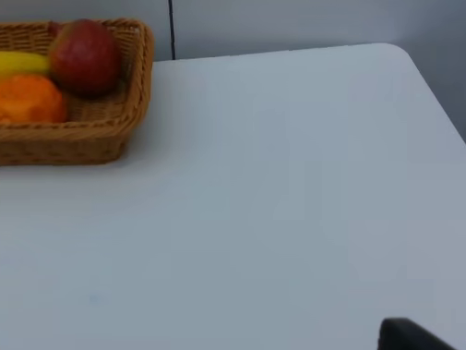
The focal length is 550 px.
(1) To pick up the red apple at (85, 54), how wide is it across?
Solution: 7.6 cm
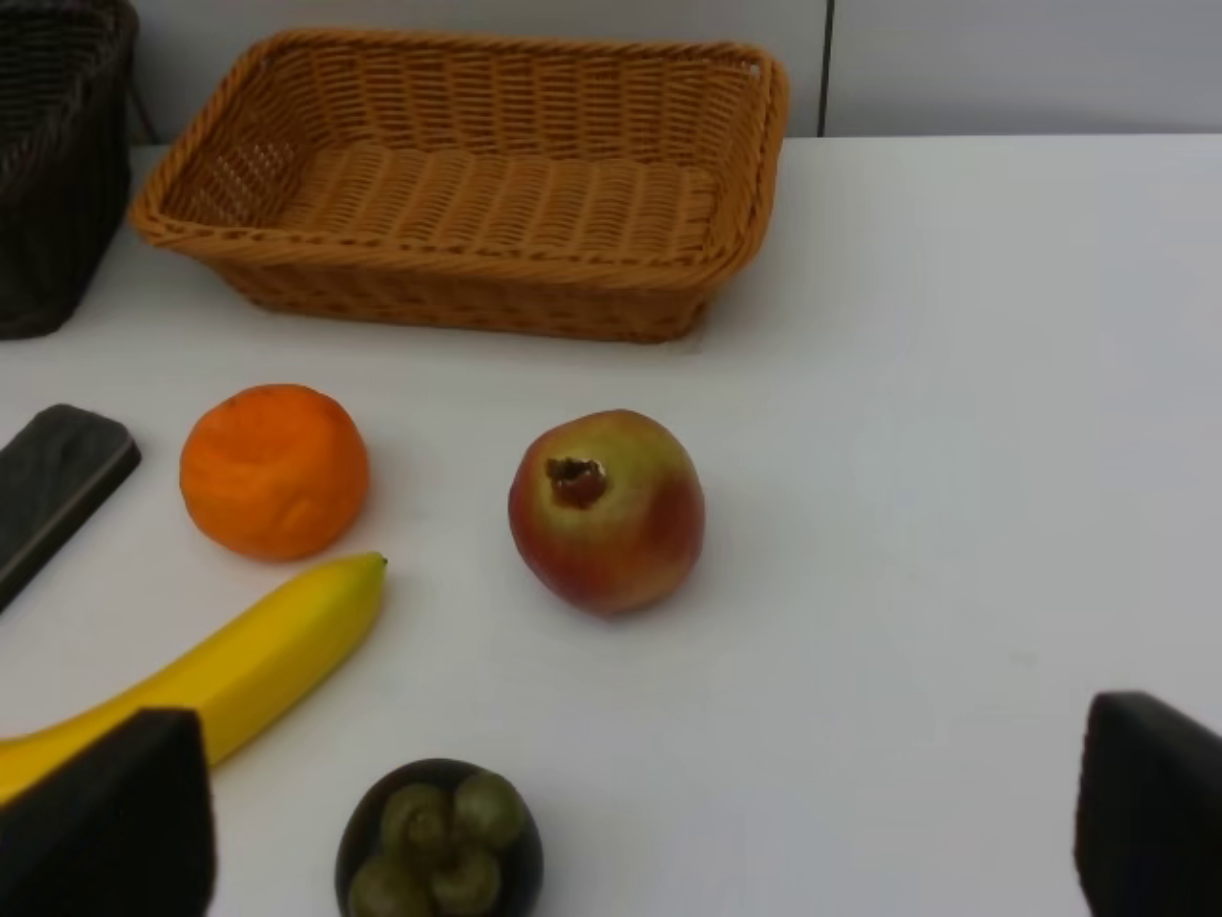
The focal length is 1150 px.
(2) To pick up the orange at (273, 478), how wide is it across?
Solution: 7.2 cm
